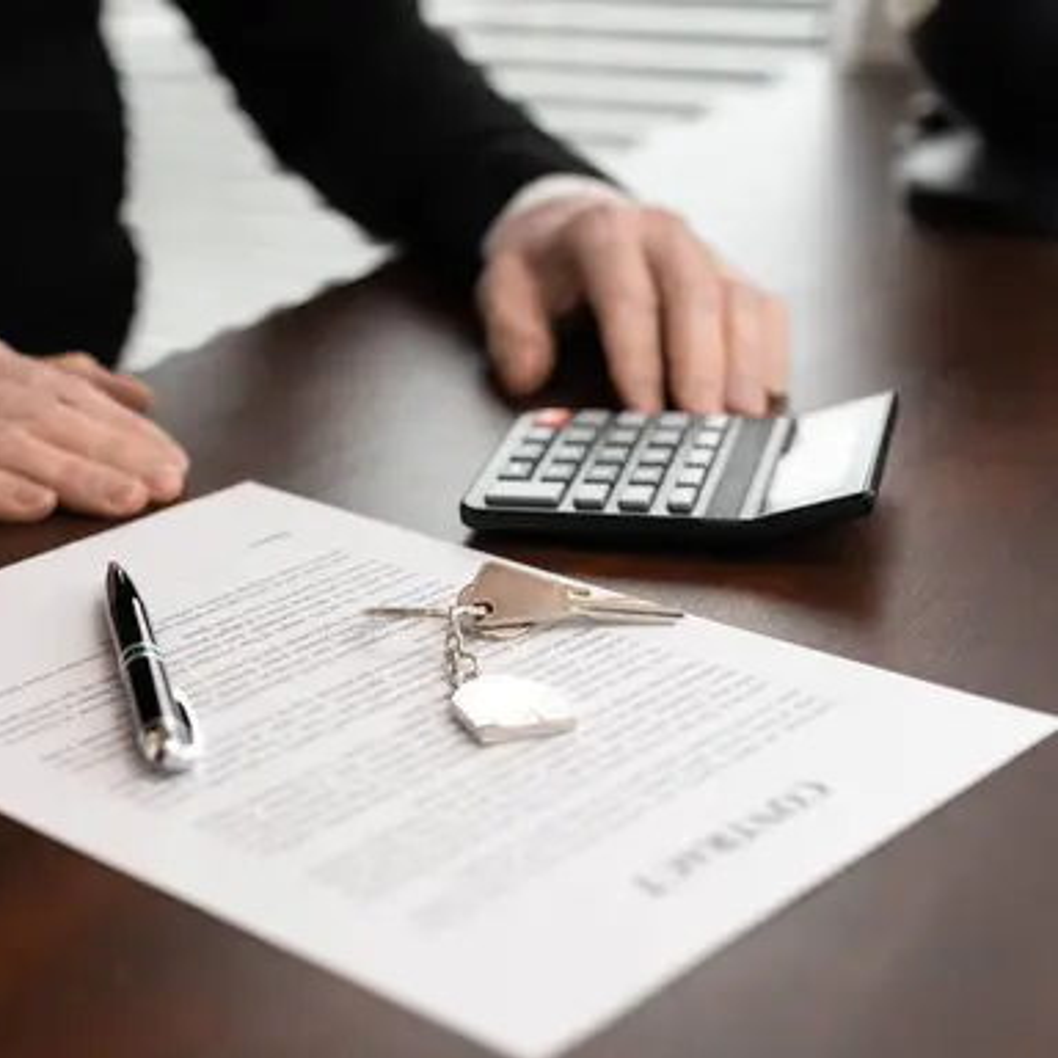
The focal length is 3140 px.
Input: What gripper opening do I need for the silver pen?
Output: 1.4 cm
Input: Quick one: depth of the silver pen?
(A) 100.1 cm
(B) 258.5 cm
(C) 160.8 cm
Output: A
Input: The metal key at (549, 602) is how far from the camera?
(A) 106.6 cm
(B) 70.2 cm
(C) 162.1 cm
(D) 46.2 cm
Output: A
